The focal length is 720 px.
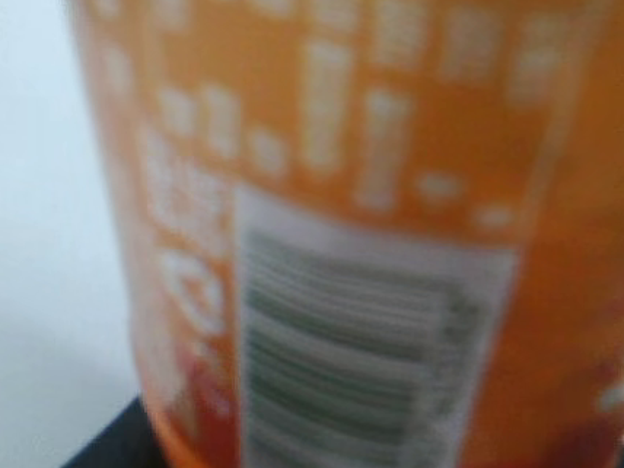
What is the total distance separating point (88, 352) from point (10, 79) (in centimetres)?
15.7

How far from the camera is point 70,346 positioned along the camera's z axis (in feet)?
0.70

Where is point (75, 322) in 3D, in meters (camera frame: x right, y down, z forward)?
(-0.071, 0.026, 0.219)

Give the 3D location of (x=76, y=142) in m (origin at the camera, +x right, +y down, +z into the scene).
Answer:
(-0.092, -0.036, 0.283)

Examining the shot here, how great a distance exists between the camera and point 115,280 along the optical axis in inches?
9.15

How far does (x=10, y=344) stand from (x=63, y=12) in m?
0.20

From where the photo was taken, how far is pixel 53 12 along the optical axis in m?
0.36

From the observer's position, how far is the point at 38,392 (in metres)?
0.20

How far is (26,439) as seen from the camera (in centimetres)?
19.0

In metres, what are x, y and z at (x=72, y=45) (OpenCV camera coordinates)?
(-0.111, -0.087, 0.334)

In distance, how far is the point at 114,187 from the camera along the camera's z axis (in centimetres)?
26.4

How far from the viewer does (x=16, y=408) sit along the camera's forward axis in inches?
7.73

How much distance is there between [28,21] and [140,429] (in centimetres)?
31.0

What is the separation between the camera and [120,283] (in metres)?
0.23

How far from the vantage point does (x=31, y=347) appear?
0.692 ft
